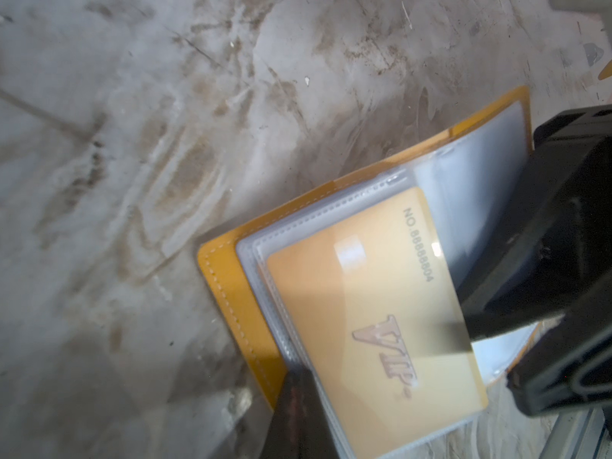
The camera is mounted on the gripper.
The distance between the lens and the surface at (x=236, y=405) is 86 millimetres.
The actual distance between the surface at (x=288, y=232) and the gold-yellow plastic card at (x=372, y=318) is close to 39 millimetres.
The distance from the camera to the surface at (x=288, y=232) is 83 millimetres.
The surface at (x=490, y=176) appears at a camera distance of 101 millimetres.
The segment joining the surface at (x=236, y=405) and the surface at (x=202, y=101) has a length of 103 millimetres.
